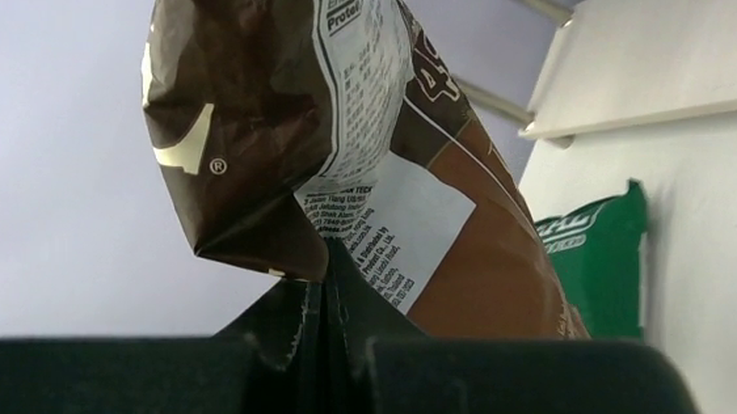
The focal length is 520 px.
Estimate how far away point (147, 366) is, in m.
0.033
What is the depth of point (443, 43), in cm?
81.5
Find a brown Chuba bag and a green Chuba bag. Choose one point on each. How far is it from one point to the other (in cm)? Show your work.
Brown Chuba bag: at (307, 115), depth ≈ 10.6 cm
Green Chuba bag: at (596, 243), depth ≈ 49.9 cm
Difference in the image plane ≈ 27.5 cm
Depth difference = 49.9 - 10.6 = 39.3 cm
Straight-line distance = √(difference in the image plane² + depth difference²) = √(27.5² + 39.3²) = 48.0 cm
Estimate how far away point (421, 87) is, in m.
0.152
